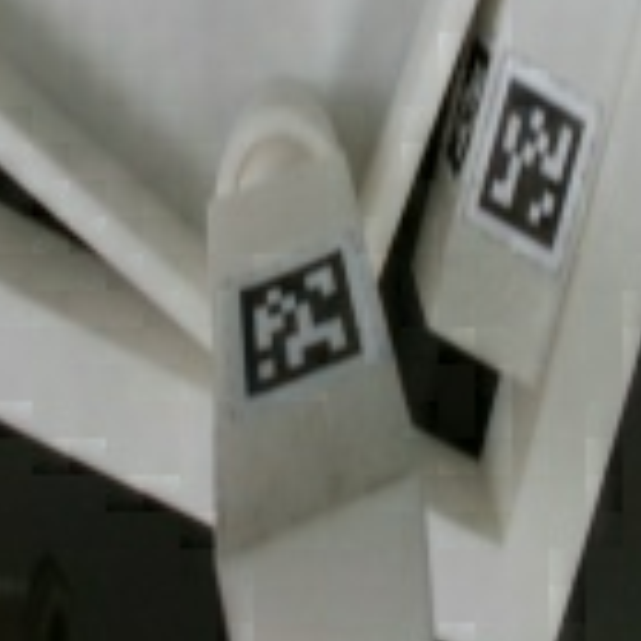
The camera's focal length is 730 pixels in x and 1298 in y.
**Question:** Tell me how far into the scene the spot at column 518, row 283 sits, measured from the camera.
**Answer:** ~18 centimeters

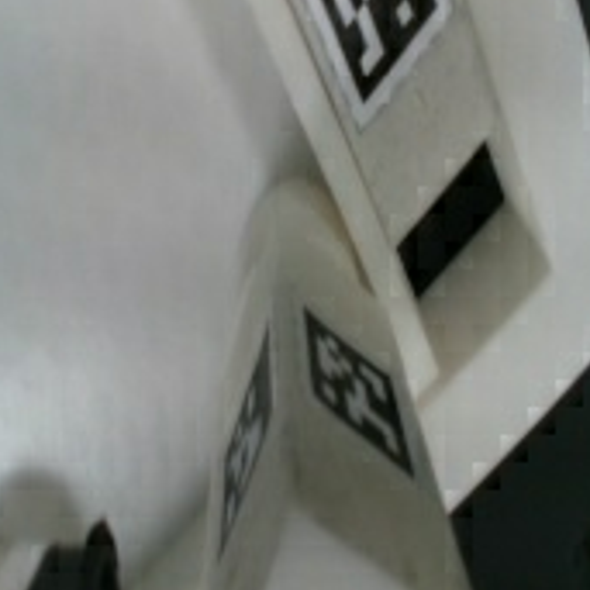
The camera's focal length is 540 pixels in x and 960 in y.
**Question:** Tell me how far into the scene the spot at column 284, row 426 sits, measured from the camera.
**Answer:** ~8 centimeters

